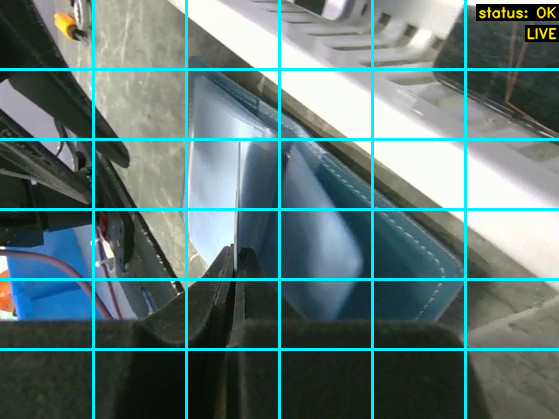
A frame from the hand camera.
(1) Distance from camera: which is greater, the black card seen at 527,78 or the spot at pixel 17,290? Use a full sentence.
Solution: Of the black card seen at 527,78 and the spot at pixel 17,290, the one sitting further away is the spot at pixel 17,290.
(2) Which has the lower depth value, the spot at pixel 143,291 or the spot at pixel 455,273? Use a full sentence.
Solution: Looking at the spot at pixel 143,291 and the spot at pixel 455,273, what sits nearer the lens is the spot at pixel 455,273.
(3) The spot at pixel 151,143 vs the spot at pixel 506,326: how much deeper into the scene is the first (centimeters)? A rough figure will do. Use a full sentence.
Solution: Along the optical axis, the spot at pixel 151,143 is offset behind the spot at pixel 506,326 by 18 centimeters.
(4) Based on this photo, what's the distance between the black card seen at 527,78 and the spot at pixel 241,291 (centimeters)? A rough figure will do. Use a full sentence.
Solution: Between the black card seen at 527,78 and the spot at pixel 241,291, the distance is 7 centimeters.
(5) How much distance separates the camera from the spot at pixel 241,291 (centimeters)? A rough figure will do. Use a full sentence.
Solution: The camera sees the spot at pixel 241,291 at a depth of 10 centimeters.
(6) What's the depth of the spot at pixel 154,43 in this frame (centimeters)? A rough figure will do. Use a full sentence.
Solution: The range from the camera to the spot at pixel 154,43 is 25 centimeters.
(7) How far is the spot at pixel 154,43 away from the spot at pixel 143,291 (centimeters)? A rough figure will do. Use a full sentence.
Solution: The estimated distance from the spot at pixel 143,291 to the spot at pixel 154,43 is 22 centimeters.
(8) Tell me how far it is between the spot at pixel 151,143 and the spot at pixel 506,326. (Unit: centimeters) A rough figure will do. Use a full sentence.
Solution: A straight line from the spot at pixel 151,143 to the spot at pixel 506,326 would be 25 centimeters long.
